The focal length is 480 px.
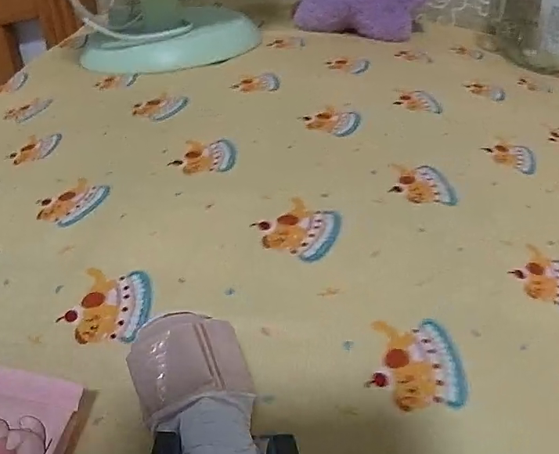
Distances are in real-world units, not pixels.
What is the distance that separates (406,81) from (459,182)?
0.148 m

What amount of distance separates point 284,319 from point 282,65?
10.77 inches

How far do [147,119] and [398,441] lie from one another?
0.823 ft

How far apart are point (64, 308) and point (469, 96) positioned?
0.328 meters

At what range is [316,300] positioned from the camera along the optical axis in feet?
0.596

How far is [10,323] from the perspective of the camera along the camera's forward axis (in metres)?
0.168

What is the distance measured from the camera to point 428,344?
165 millimetres

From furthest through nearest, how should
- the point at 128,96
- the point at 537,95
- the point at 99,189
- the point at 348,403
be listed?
the point at 537,95
the point at 128,96
the point at 99,189
the point at 348,403

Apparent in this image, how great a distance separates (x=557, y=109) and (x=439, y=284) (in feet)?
0.921

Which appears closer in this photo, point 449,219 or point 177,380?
point 177,380

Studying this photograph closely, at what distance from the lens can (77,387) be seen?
135 millimetres

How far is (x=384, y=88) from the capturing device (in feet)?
1.154

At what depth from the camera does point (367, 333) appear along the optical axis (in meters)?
0.169

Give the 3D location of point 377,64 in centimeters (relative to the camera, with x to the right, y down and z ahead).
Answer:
(8.6, -14.3, 39.9)

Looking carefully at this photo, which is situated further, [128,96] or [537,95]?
[537,95]

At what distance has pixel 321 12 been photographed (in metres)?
0.461

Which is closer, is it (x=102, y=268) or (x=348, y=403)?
(x=348, y=403)

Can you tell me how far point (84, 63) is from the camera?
0.411 meters

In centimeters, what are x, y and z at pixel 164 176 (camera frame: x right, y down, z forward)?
(-6.0, -2.8, 25.0)

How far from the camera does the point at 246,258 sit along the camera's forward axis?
7.84 inches

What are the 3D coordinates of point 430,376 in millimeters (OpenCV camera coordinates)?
(53, 49, 155)

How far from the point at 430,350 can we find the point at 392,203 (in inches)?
3.48

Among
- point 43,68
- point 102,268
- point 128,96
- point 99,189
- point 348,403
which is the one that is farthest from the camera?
point 43,68
